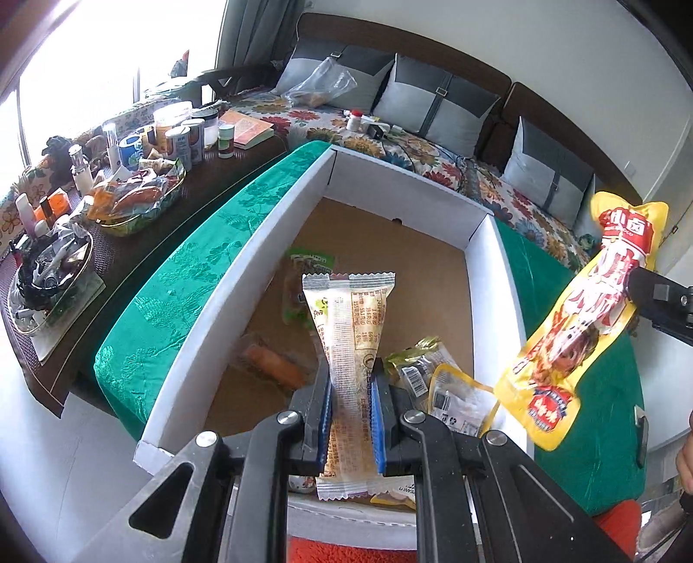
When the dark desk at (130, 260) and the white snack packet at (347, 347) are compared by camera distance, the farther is the dark desk.
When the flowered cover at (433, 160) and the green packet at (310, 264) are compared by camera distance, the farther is the flowered cover.
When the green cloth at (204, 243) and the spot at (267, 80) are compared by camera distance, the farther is the spot at (267, 80).
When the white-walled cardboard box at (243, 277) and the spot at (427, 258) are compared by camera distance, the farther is the spot at (427, 258).
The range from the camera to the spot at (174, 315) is 27 centimeters.
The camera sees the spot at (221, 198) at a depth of 56 centimeters.
